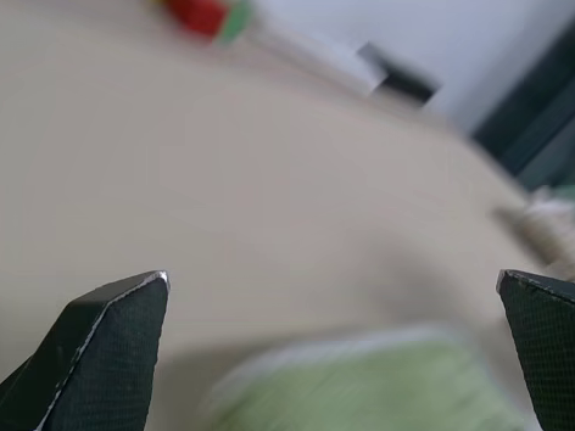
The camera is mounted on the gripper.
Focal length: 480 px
Q1. The surface at (358, 425) — depth?
A1. 16.6 cm

Q2. what's the real distance the surface at (548, 387) to the surface at (72, 385)
A2. 7.7 cm

Q3. Assess if the surface at (424, 119) is at a larger distance from the camera than the surface at (534, 234). Answer yes or no.
A3. Yes

Q4. What's the depth of the surface at (127, 419) in this frame?
A4. 7.6 cm

Q5. What's the depth of the surface at (72, 385) in this frame?
A5. 6.1 cm

Q6. Tell me the distance between the camera and the surface at (548, 387).
A6. 8.1 cm

Q7. I'd like the distance from the camera to the surface at (66, 345).
A7. 6.6 cm

